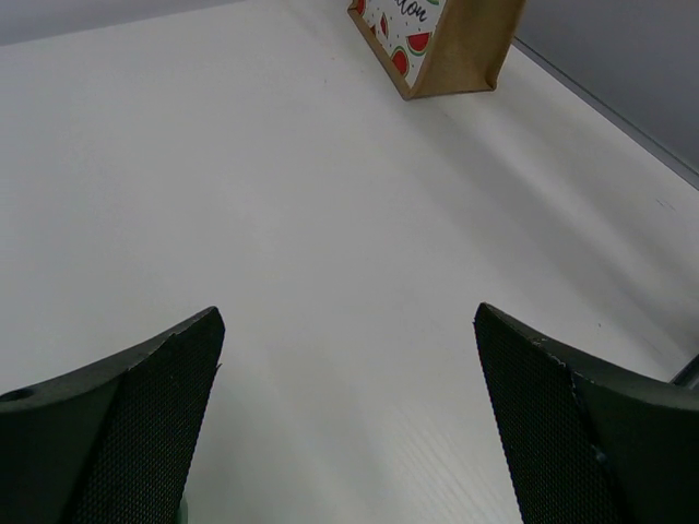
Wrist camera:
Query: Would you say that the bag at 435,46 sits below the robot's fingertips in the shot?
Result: no
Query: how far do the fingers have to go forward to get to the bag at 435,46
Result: around 40.6 cm
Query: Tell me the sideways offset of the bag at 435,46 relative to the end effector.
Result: 9.5 cm to the right
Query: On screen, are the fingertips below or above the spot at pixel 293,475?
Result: above
